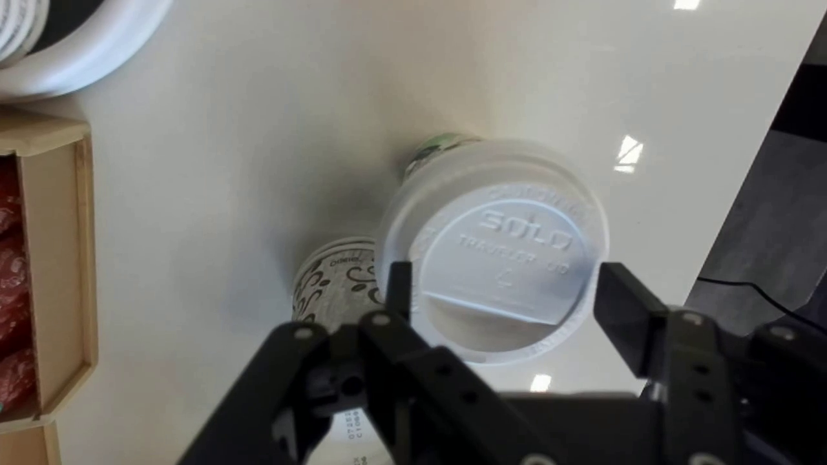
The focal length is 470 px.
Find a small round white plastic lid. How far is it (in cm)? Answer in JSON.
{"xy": [495, 220], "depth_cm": 15.8}
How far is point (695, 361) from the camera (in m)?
0.096
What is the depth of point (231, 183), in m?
0.278
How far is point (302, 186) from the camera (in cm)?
28.1
